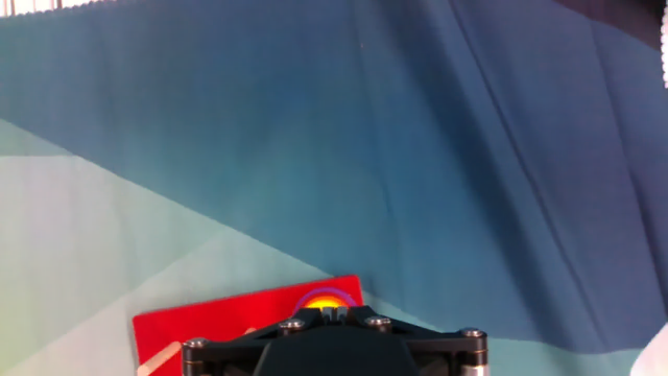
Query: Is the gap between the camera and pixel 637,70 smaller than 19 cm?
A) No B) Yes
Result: A)
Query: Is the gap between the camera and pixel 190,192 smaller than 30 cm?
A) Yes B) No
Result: B)
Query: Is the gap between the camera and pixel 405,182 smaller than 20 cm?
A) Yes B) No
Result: B)
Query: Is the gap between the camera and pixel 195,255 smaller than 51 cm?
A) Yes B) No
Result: A)
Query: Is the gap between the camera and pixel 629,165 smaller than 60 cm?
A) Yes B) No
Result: A)
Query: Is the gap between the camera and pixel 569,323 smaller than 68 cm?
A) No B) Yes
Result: B)
